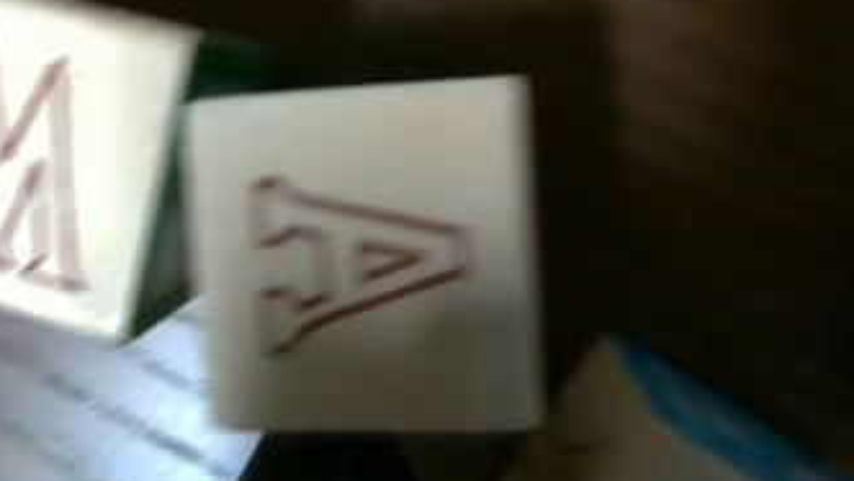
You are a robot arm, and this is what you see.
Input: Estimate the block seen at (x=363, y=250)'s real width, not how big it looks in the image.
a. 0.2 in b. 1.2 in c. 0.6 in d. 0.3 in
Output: b. 1.2 in
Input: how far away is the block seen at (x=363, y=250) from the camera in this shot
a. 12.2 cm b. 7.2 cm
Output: b. 7.2 cm
